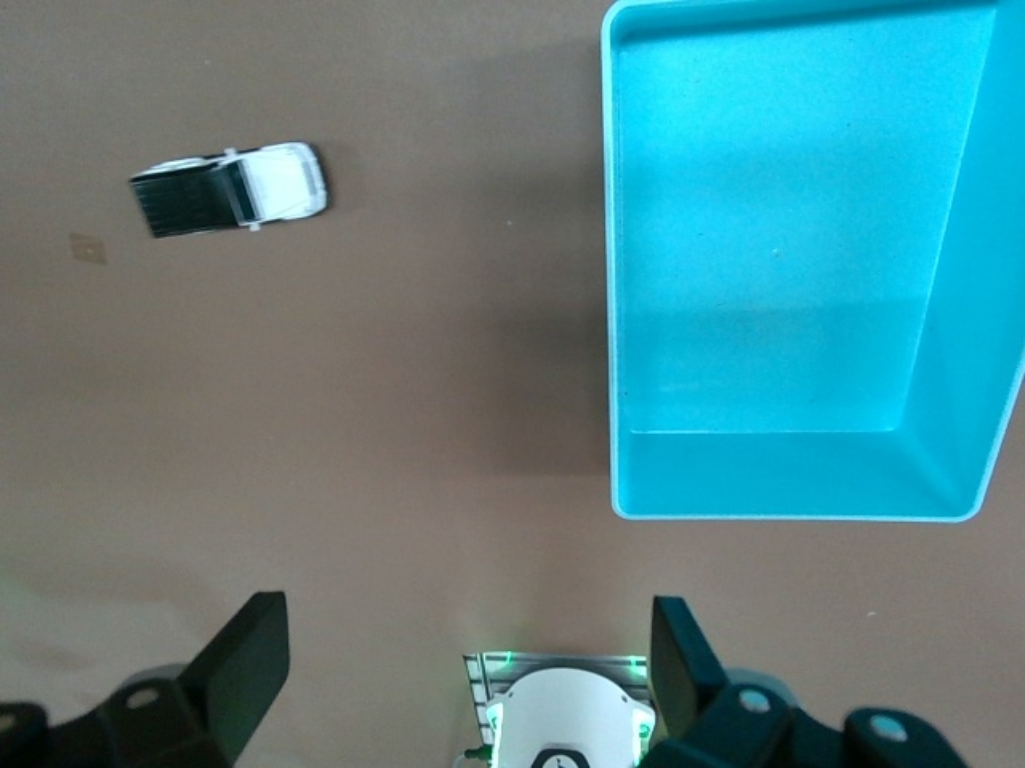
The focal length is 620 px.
If the bin at [771, 480] marks the destination, how far should the toy at [233, 188] travel left/right, up/down and forward/back as the camera sees it? Give it in m.
0.387 meters to the right, 0.210 meters down and 0.018 meters forward
Looking at the gripper camera image, is the toy wider than 0.13 meters?
No
